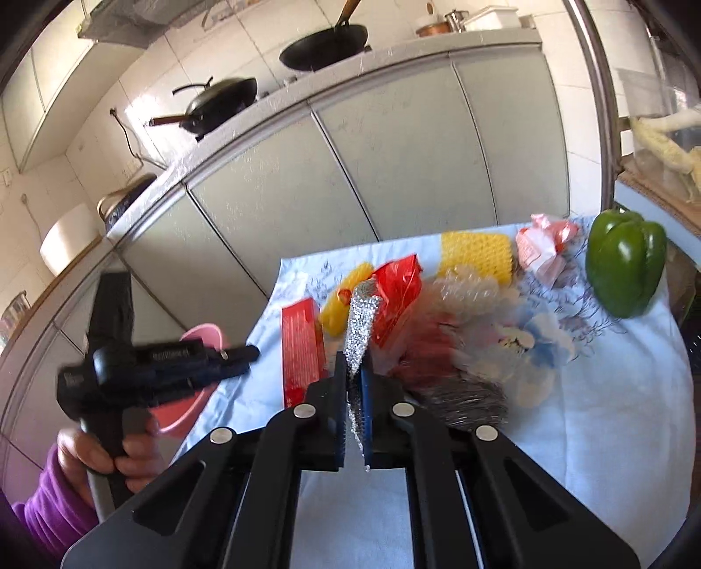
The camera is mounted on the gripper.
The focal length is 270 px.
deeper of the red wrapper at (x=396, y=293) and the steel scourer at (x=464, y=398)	the red wrapper
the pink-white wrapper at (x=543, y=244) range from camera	20 cm
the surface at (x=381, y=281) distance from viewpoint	23 cm
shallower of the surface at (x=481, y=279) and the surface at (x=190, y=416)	the surface at (x=481, y=279)
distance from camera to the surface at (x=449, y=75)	50 cm
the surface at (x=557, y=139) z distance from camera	60 cm
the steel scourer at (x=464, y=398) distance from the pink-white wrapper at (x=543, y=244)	16 cm
